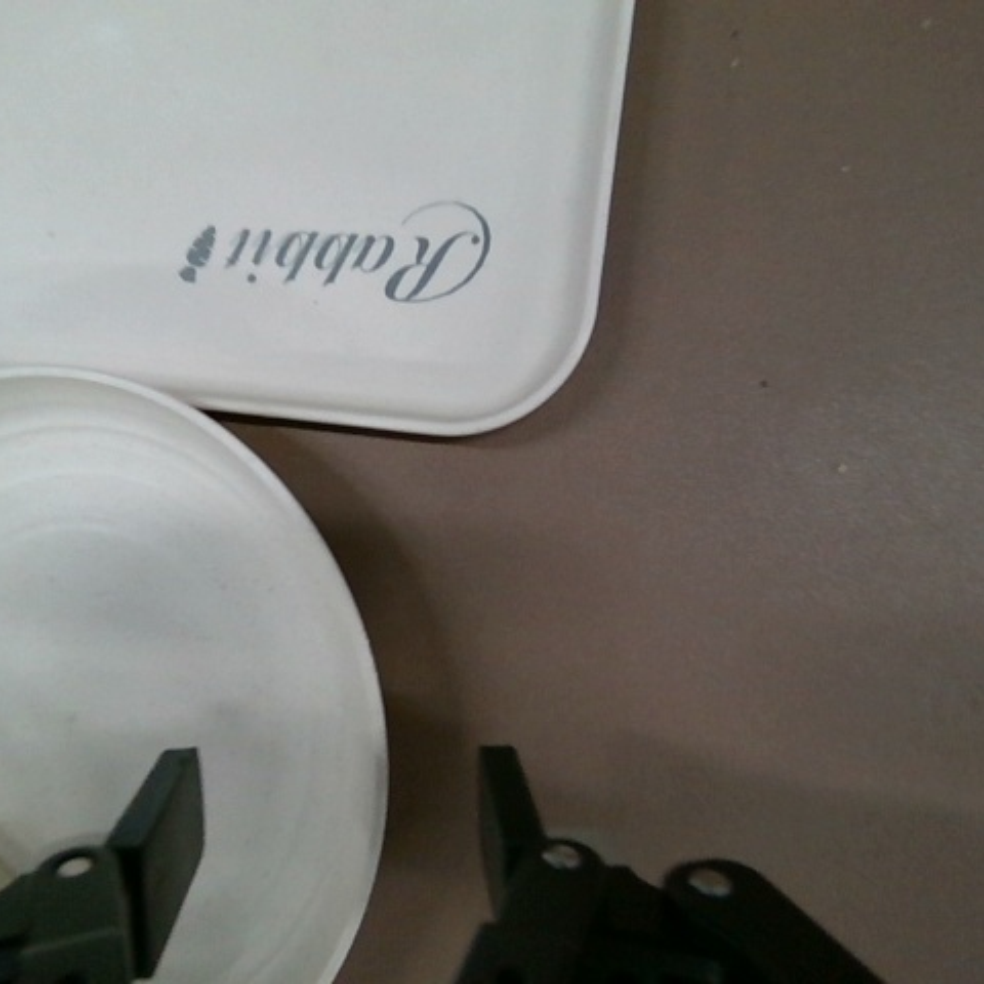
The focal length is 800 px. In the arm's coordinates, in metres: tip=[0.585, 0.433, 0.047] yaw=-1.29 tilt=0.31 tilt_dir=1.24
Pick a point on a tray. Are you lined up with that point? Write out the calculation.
Tray: pixel (306, 210)
Where the gripper would land: (357, 765)
Gap right in the image ~ -0.018 m
Gap up in the image ~ 0.139 m
Image right, in the arm's axes = (cos(yaw), sin(yaw)) = (cos(-1.29), sin(-1.29)) = (0.277, -0.961)
Image up, in the arm's axes = (-sin(yaw), cos(yaw)) = (0.961, 0.277)
Move = gap right * image right + gap up * image up = -0.018 * (0.277, -0.961) + 0.139 * (0.961, 0.277) = (0.129, 0.056) m
Goal = tip + move = (0.585, 0.433) + (0.129, 0.056) = (0.714, 0.489) m
Length of the move = sqrt(0.129**2 + 0.056**2) = 0.141 m
Lined up (within 0.02 m)? 0.141 >= 0.02, so no
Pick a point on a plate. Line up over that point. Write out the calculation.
Plate: pixel (42, 583)
Where the gripper would land: (357, 765)
Gap right in the image ~ -0.088 m
Gap up in the image ~ 0.040 m
Image right, in the arm's axes = (cos(yaw), sin(yaw)) = (cos(-1.29), sin(-1.29)) = (0.277, -0.961)
Image up, in the arm's axes = (-sin(yaw), cos(yaw)) = (0.961, 0.277)
Move = gap right * image right + gap up * image up = -0.088 * (0.277, -0.961) + 0.040 * (0.961, 0.277) = (0.014, 0.096) m
Goal = tip + move = (0.585, 0.433) + (0.014, 0.096) = (0.599, 0.529) m
Length of the move = sqrt(0.014**2 + 0.096**2) = 0.097 m
Already lined up (within 0.02 m)? 0.097 >= 0.02, so no
